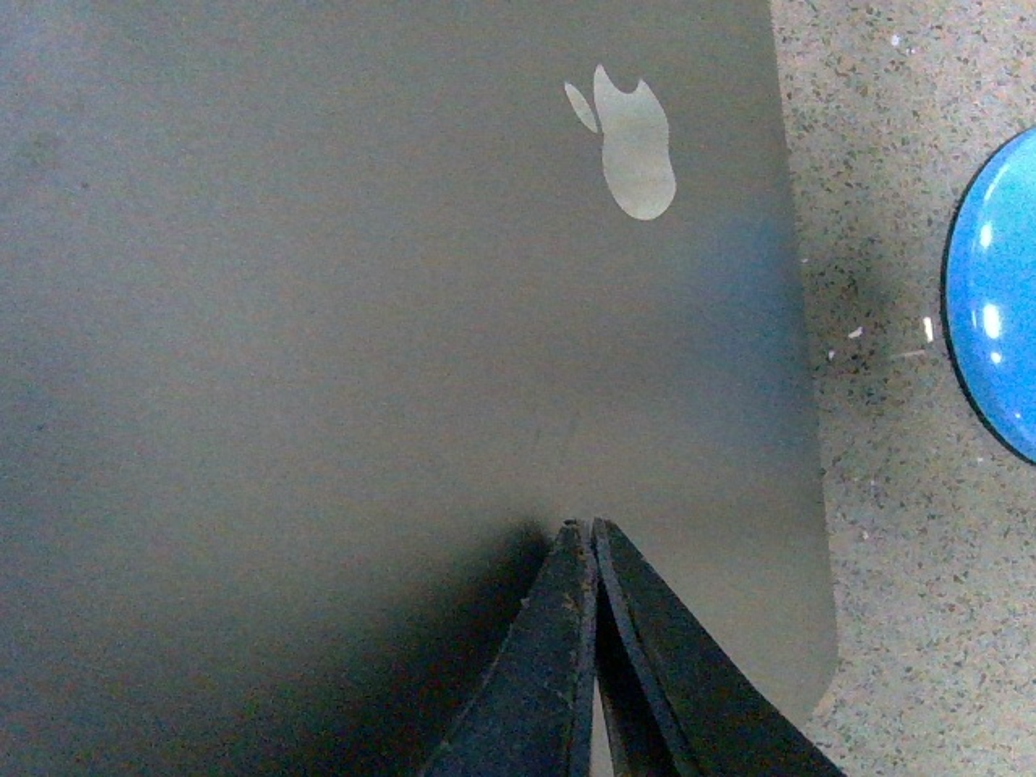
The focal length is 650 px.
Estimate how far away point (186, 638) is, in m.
0.07
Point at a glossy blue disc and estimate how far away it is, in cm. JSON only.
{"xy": [991, 258], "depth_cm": 22.5}
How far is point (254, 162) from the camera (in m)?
0.07
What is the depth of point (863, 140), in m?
0.23
